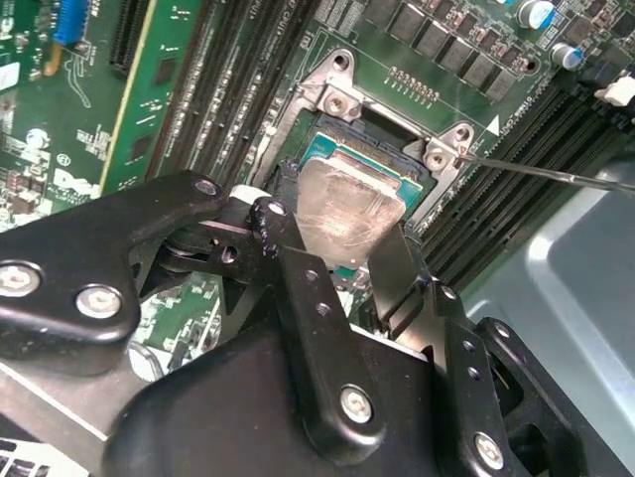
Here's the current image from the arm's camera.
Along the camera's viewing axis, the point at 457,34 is 134 millimetres out.
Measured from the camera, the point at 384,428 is 61 millimetres away.
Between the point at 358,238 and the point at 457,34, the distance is 80 millimetres.
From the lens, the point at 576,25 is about 133 millimetres away.
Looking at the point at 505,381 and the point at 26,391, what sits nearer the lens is the point at 26,391.
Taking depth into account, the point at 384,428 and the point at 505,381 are 57 millimetres apart.
